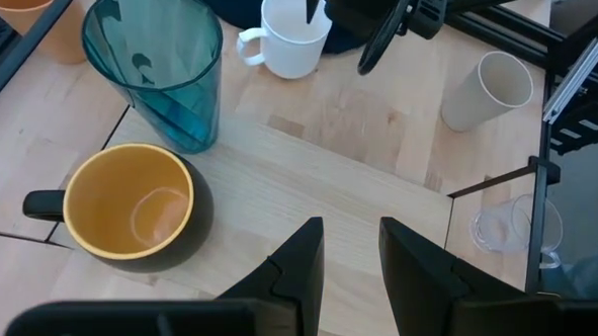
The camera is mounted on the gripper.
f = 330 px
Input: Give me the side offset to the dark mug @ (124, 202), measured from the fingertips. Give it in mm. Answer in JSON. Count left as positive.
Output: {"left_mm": 196}
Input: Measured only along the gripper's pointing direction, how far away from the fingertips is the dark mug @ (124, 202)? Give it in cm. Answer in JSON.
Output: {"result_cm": 18.1}
